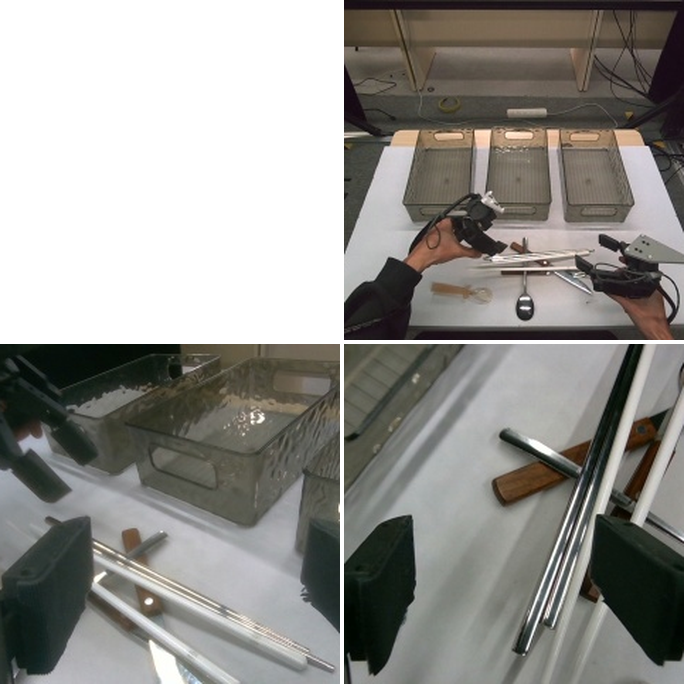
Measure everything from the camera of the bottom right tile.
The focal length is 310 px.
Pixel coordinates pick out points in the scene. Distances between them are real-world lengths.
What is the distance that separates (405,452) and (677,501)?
6.23 inches

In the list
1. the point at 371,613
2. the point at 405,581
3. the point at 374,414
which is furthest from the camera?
the point at 374,414

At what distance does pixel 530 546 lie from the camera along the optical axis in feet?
0.553

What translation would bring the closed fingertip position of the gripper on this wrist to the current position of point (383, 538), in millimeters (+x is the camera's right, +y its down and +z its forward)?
(-32, -1, -34)

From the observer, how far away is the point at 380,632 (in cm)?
6.7

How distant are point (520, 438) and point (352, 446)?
0.281 ft

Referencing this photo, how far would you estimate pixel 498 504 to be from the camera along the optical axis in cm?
17.0

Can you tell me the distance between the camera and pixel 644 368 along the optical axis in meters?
0.186

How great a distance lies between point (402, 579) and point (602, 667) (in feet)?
0.408

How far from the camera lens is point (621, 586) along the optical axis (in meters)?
0.090

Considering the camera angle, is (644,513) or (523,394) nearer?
(644,513)

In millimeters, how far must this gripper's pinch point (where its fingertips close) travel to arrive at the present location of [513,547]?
54

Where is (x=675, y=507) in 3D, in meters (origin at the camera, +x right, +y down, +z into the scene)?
(0.092, -0.004, 0.187)

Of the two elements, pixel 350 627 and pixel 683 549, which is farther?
pixel 683 549

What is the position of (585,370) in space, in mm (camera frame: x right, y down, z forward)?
(44, -90, 197)

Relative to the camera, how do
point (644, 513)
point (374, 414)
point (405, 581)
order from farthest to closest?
point (644, 513) > point (374, 414) > point (405, 581)

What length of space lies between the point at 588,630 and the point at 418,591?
0.090 meters

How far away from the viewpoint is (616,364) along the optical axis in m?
0.202

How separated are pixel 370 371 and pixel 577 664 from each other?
0.542ft

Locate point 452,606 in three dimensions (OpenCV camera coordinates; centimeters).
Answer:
(-3.2, 4.8, 15.5)

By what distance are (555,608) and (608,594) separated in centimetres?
6.6

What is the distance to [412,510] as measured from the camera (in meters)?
0.162

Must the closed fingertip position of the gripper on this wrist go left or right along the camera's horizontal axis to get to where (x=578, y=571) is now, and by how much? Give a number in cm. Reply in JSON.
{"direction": "right", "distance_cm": 3.5}

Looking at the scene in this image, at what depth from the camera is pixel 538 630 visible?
0.524 ft

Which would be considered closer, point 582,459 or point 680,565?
point 680,565

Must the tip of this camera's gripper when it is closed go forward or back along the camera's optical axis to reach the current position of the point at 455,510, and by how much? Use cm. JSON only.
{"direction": "forward", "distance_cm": 5.2}

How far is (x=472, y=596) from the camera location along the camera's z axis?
0.518 ft
